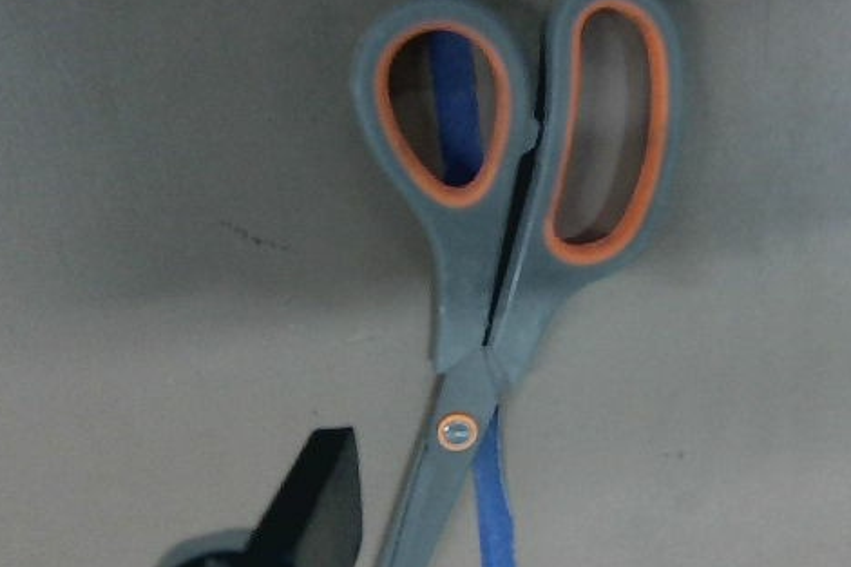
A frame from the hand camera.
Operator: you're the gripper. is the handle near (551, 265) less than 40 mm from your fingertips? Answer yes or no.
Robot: no
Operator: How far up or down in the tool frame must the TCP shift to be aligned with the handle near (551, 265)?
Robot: 20 mm up
